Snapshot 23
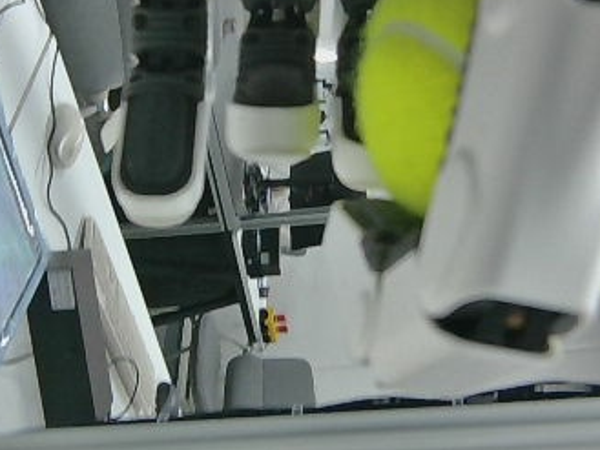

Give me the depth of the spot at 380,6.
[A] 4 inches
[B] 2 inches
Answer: [A]
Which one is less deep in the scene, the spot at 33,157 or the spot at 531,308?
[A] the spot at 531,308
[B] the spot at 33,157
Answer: [A]
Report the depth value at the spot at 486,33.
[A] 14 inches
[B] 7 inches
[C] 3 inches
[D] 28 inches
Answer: [C]
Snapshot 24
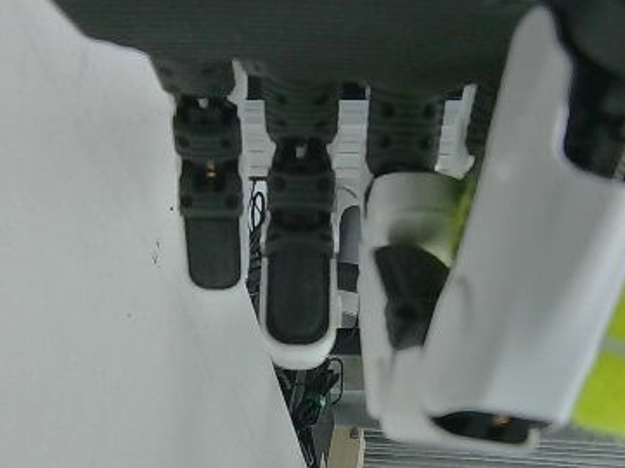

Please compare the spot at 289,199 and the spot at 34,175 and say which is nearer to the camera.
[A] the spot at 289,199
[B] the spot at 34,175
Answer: [A]
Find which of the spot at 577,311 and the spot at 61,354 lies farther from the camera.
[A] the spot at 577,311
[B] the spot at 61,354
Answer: [B]
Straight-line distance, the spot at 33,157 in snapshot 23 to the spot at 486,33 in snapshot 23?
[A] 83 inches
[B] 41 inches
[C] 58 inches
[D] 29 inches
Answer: [B]
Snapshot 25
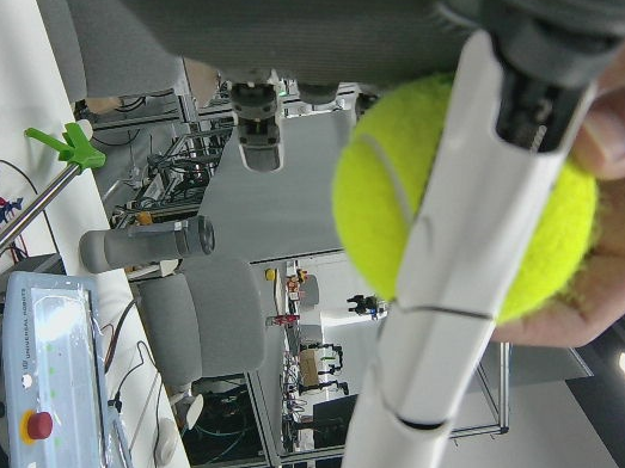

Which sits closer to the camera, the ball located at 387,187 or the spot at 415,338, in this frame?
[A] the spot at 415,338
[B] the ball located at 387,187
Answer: [A]
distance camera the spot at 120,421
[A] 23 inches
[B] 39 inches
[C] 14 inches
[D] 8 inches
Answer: [B]
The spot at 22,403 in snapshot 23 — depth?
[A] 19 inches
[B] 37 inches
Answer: [B]
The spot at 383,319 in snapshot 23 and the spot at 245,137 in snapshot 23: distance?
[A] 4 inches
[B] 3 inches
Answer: [A]
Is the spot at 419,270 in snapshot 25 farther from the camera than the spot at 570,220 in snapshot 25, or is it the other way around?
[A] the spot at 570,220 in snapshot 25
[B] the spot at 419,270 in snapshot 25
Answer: [A]
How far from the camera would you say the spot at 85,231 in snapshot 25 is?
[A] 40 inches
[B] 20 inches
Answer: [A]
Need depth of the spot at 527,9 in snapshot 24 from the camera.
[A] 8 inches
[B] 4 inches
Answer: [B]
